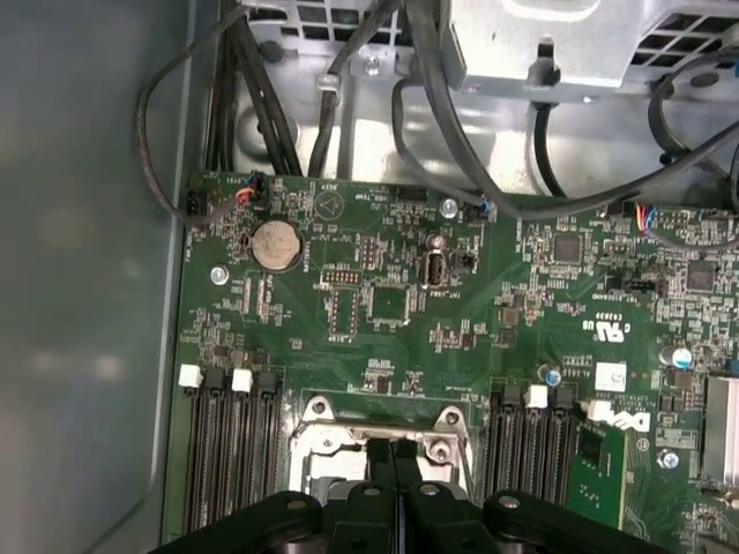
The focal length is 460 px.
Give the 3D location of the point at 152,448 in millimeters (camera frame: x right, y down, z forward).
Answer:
(-87, 67, 184)

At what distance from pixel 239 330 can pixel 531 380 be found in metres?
0.12

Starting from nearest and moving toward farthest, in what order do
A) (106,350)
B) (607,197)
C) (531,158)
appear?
(106,350), (607,197), (531,158)

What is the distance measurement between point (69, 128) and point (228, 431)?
0.12m

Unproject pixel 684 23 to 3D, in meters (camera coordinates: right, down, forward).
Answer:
(0.119, -0.097, 0.170)

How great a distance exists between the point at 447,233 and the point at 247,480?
0.13 metres

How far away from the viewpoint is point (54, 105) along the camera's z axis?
0.379 feet

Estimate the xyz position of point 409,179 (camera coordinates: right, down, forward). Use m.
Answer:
(0.019, -0.046, 0.207)

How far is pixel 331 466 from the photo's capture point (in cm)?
18.5

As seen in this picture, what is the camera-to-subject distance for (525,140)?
8.17 inches

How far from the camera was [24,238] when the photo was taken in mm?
108

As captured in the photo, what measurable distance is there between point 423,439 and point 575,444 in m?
0.06

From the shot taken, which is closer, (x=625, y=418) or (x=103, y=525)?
(x=103, y=525)

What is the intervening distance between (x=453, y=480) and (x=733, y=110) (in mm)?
211

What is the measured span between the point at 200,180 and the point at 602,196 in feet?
0.55

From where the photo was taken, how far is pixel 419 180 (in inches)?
8.13

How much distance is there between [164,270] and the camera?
0.18m

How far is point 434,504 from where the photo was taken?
0.10 meters

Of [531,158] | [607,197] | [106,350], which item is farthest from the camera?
[531,158]

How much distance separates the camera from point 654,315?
0.19 meters

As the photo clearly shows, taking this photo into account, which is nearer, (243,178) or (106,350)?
(106,350)

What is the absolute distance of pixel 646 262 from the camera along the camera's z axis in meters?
0.19

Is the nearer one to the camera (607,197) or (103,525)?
(103,525)
